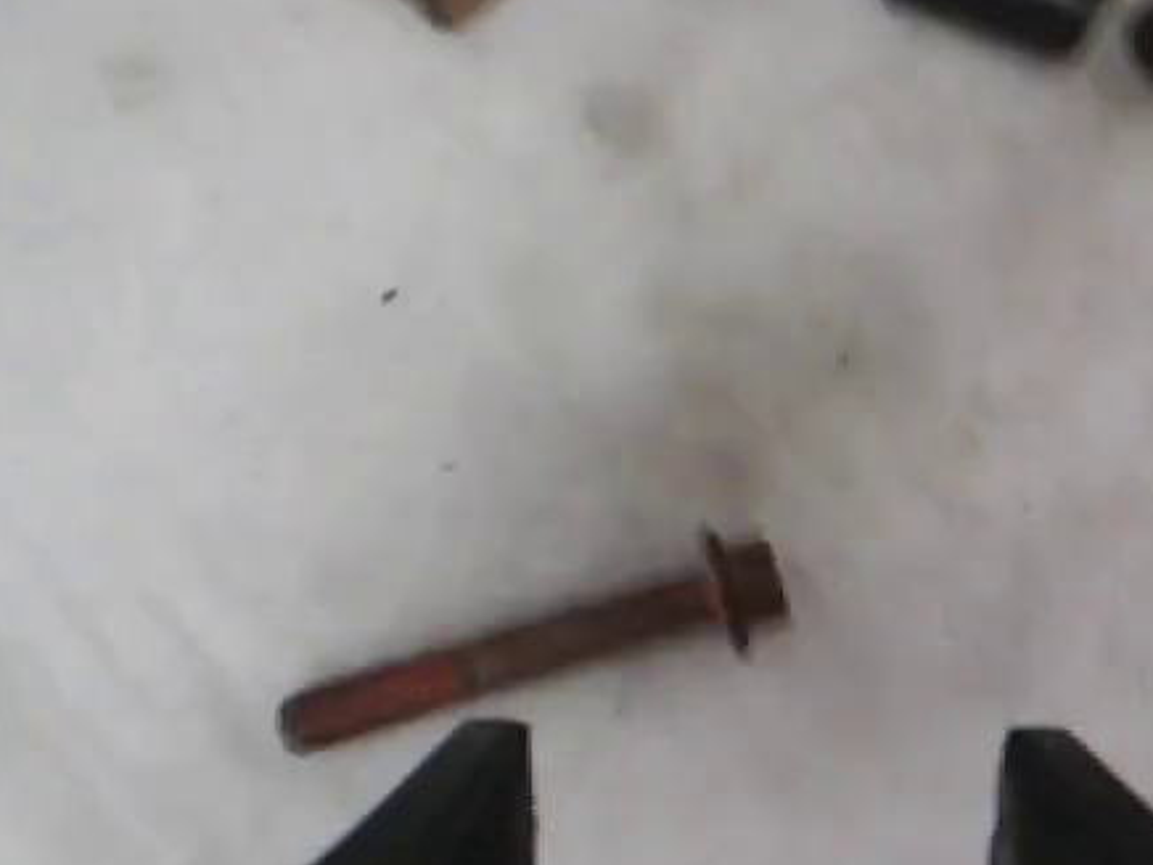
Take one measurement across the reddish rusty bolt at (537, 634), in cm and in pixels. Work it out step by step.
Actual size ≈ 7.1 cm
Edge pixels: (310, 687), (779, 579)
Size in the image = √((779 - 310)² + (687 - 579)²) = 481 px
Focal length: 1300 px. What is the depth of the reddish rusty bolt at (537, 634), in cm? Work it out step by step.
Distance from the camera = focal length × actual size / size in the image = 1300 × 7.1 / 481 = 19.2 cm
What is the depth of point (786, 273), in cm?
20.5
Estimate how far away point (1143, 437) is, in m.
0.205
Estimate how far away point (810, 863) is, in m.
0.194
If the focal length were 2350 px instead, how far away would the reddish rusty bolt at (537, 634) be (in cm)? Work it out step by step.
Distance from the camera = focal length × actual size / size in the image = 2350 × 7.1 / 481 = 34.7 cm
